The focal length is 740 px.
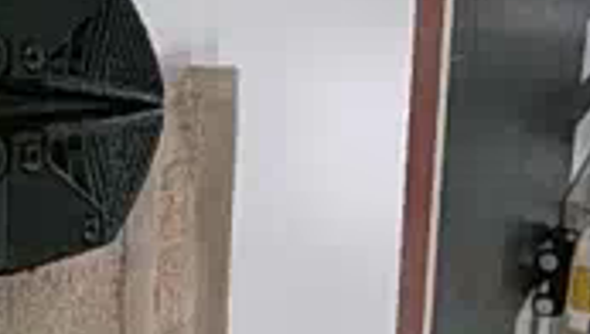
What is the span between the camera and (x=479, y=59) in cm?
341.1

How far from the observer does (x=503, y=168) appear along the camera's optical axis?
13.650 feet

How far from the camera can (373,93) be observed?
1.240 feet

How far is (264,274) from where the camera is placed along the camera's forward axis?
315 millimetres

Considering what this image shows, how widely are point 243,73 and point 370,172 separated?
0.133 metres

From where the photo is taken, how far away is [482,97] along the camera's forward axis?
355.0 centimetres

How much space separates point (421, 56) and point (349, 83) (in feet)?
8.023

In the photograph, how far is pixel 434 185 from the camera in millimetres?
3120

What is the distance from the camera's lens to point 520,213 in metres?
4.783

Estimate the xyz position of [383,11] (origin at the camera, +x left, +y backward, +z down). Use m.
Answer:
(-0.046, -0.370, -0.079)

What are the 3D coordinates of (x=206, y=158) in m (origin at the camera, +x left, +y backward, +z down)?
(0.028, -0.249, -0.003)

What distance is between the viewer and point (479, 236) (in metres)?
3.933

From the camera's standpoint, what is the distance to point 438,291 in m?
3.462

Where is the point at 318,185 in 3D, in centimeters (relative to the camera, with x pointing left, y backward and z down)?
(-1.2, -34.4, 0.8)
